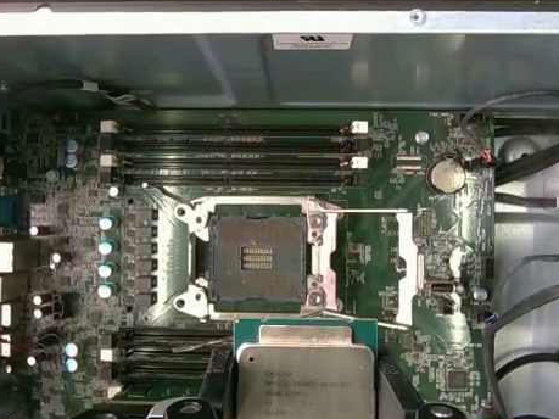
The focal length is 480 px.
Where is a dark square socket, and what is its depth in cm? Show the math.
Pixel: (257, 260)
Opposite edges: (211, 258), (305, 258)
Apparent span = 305 − 211 = 94 px
Real span ≈ 5.7 cm
Depth = focal length × real span / apparent span = 480 × 5.7 / 94 = 29.1 cm
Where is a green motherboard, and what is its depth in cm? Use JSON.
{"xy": [365, 272], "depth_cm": 29.6}
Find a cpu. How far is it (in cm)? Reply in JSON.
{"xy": [305, 403], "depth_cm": 14.5}
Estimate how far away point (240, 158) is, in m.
0.30
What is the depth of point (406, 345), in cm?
29.4
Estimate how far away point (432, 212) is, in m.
0.29
